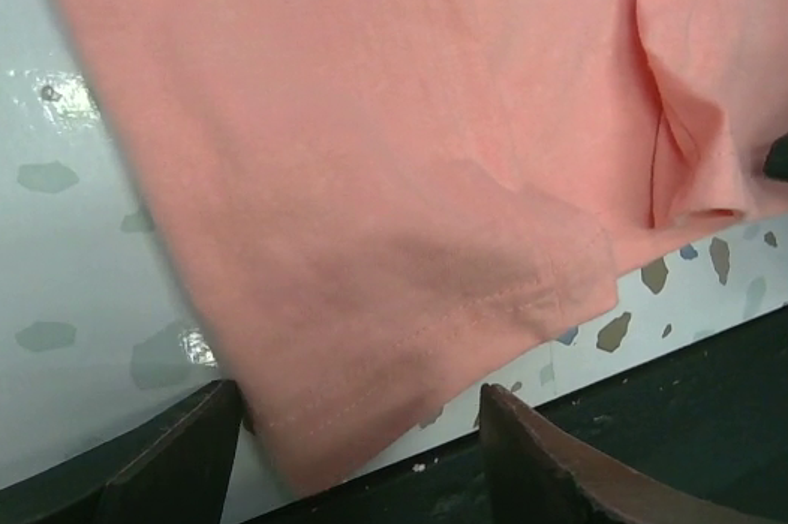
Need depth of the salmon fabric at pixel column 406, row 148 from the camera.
0.166 metres.

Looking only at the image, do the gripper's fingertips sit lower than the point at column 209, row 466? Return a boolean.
False.

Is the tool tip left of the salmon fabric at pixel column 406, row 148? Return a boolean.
True

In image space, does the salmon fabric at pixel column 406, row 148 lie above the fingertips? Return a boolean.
True.

